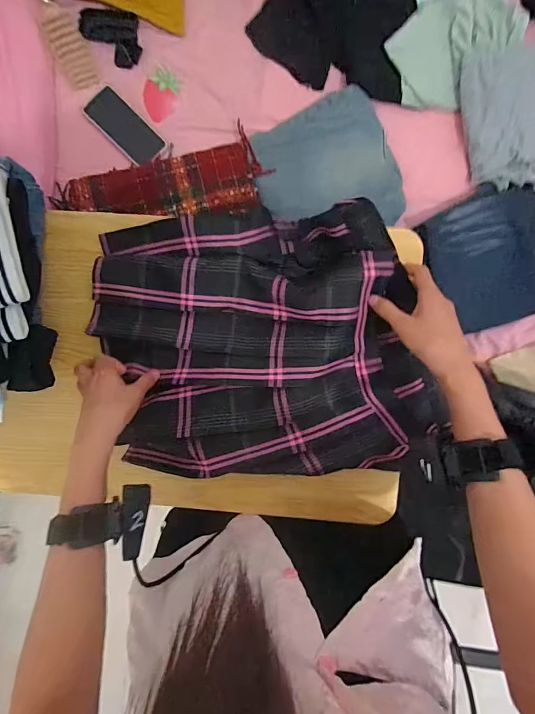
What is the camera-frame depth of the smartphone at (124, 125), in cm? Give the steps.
Edges: (92, 97), (155, 159)
Physical size across the view ≈ 17.8 cm
Size in pixels = √((155 - 92)² + (159 - 97)²) = 88 px
Focal length ≈ 390 px
Depth = focal length × physical size / size in pixels = 390 × 17.8 / 88 = 78.9 cm
